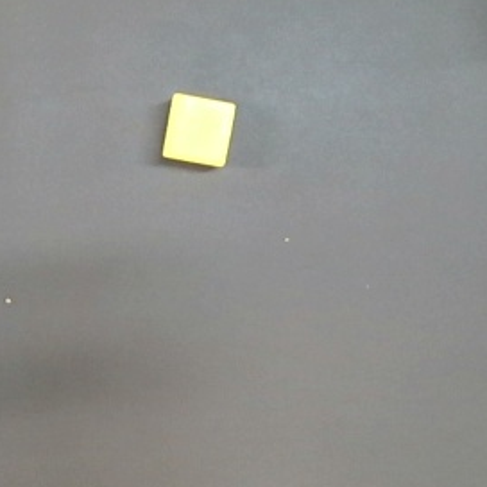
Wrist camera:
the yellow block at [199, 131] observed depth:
53.8 cm.
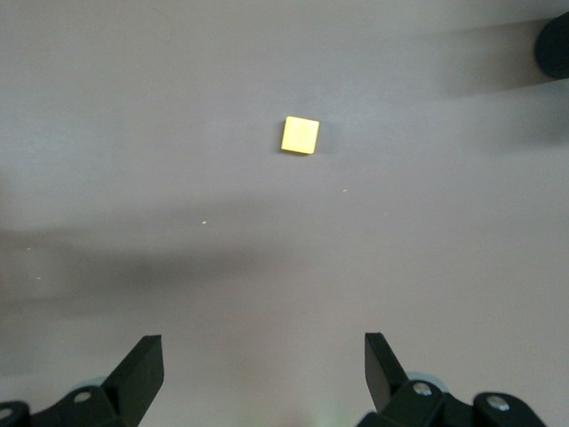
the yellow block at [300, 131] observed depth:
52.4 cm.
